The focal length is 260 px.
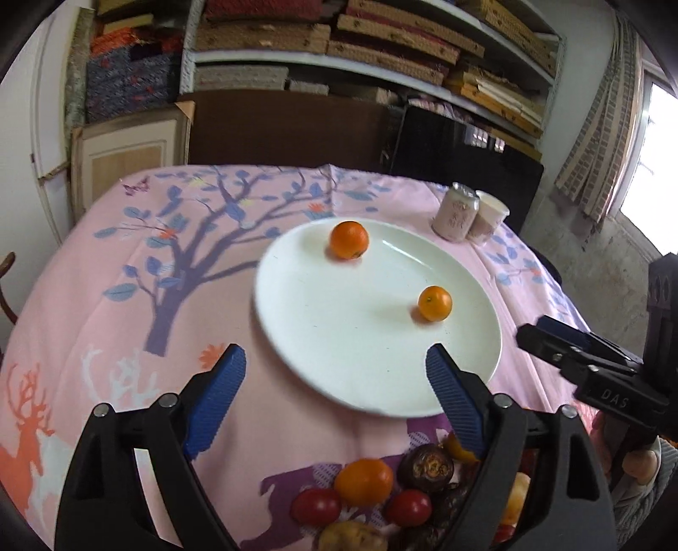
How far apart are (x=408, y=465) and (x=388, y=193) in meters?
0.48

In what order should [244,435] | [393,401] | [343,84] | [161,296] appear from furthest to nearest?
[343,84]
[161,296]
[393,401]
[244,435]

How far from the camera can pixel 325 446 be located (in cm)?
16.2

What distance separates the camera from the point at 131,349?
174 mm

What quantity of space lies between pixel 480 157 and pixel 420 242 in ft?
3.44

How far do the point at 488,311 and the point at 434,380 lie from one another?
0.20 meters

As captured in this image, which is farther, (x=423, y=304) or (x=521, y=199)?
(x=521, y=199)

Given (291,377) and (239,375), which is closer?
(239,375)

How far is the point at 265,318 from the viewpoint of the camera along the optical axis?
19.2 centimetres

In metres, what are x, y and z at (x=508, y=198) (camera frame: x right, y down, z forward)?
(0.970, -0.456, 1.174)

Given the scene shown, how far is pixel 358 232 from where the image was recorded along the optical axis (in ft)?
0.94

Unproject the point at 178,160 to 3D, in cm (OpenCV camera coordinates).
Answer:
(-62.8, -47.5, 82.8)

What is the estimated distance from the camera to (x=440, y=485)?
13.0 cm

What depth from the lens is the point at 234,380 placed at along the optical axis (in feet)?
0.33

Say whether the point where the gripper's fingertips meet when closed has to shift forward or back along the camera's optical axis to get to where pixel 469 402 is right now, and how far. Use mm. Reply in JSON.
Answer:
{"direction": "back", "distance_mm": 59}

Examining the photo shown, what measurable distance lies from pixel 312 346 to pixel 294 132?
0.98 metres

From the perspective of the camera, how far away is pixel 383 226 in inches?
13.51

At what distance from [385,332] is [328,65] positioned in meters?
1.06

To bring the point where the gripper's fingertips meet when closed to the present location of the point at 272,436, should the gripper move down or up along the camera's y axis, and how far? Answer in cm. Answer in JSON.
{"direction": "down", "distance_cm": 7.8}

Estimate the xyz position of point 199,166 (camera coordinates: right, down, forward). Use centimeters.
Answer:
(-28.3, -23.6, 45.7)

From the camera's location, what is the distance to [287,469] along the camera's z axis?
14.4 centimetres

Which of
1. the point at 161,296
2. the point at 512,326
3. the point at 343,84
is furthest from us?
the point at 343,84

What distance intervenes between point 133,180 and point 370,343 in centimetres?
53.1

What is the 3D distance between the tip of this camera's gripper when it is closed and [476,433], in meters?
0.08

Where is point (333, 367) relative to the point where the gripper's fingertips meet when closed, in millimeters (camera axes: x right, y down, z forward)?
(-1, 37, 74)

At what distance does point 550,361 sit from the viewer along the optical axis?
0.12 m

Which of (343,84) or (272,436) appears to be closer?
(272,436)
